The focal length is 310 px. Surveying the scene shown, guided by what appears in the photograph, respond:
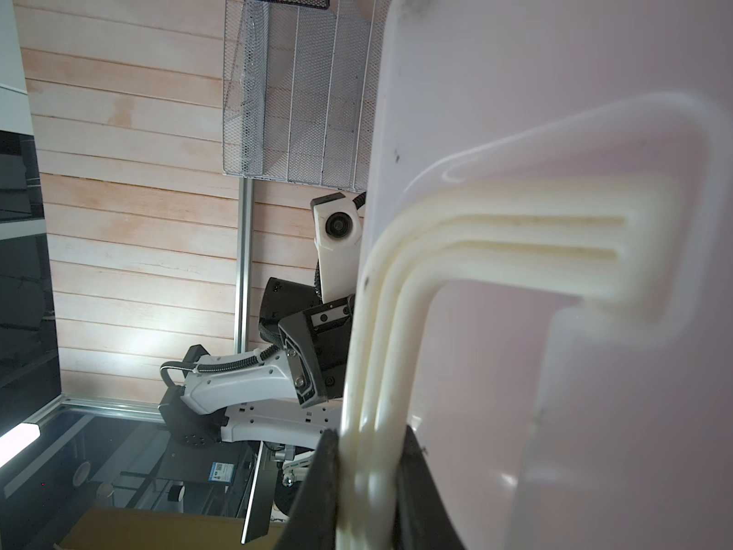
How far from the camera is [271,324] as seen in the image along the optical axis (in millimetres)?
322

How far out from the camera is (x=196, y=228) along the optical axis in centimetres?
74.7

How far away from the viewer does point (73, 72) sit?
651 millimetres

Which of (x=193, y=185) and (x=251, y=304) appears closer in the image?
(x=193, y=185)

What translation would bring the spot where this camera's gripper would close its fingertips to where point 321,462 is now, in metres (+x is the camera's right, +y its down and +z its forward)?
(-0.007, -0.008, -0.023)

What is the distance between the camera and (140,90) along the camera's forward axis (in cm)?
66.6

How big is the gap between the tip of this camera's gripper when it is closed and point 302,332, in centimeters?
13.6

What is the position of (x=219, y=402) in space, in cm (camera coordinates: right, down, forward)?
(-20.1, 16.3, 41.6)

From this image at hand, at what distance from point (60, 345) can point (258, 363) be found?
80.4cm

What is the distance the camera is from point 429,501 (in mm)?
61

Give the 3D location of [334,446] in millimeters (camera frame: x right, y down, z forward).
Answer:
(-8, 39, 76)

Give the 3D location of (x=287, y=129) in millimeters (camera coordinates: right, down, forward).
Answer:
(-175, -299, 665)

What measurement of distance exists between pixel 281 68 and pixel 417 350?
728 millimetres

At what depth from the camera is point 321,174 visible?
678 mm

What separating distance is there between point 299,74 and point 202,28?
23.8cm

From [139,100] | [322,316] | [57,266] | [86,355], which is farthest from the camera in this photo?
[86,355]

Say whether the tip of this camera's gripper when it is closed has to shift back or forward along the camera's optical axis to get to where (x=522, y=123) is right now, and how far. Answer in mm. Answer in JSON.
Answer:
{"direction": "back", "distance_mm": 41}

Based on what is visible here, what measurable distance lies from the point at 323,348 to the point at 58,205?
877 millimetres

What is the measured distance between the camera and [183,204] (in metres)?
0.732

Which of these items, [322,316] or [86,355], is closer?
[322,316]

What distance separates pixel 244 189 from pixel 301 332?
0.585m

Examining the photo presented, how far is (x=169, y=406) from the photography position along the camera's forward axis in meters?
0.404

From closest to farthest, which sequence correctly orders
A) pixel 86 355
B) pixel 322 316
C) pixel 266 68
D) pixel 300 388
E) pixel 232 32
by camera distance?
pixel 300 388 → pixel 322 316 → pixel 232 32 → pixel 266 68 → pixel 86 355

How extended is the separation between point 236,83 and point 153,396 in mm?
806

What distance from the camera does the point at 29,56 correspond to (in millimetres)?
638

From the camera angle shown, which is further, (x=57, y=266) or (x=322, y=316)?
(x=57, y=266)

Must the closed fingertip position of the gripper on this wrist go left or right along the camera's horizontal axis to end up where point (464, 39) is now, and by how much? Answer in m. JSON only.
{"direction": "right", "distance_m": 0.022}
